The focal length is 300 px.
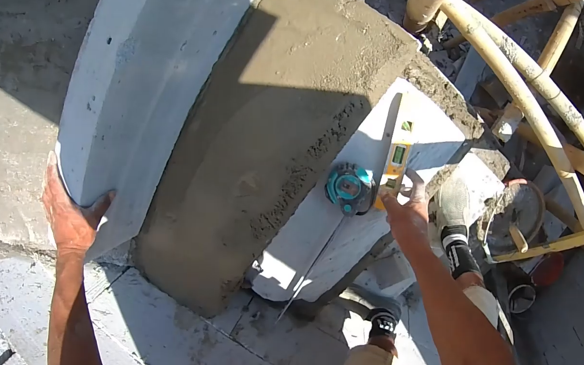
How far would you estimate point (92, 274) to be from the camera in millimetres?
570

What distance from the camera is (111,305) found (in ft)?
1.780

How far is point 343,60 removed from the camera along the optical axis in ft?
1.295

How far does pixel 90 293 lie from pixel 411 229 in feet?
2.246

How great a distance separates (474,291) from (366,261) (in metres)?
0.288

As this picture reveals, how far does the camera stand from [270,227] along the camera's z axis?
0.507 m

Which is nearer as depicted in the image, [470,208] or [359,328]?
[470,208]

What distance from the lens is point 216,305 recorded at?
626 mm

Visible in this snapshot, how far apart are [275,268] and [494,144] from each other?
90.3 centimetres

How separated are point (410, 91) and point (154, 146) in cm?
45.8

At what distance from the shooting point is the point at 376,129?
52.7 centimetres

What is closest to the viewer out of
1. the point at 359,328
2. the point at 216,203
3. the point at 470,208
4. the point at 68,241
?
the point at 68,241

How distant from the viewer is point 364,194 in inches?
21.07

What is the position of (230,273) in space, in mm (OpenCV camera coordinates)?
(-124, 182, 568)

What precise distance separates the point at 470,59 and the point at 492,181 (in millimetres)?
1732

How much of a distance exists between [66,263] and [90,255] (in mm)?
160

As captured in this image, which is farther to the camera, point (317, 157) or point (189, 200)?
point (189, 200)

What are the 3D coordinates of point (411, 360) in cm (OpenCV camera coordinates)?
(43.0, 63.0, 85.9)

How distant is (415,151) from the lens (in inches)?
20.26

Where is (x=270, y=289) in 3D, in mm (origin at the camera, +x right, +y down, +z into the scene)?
(-52, 262, 695)

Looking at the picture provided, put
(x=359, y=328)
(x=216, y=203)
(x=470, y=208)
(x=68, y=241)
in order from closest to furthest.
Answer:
(x=68, y=241) → (x=216, y=203) → (x=470, y=208) → (x=359, y=328)

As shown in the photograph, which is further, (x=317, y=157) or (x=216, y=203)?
(x=216, y=203)

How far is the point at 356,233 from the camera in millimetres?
611
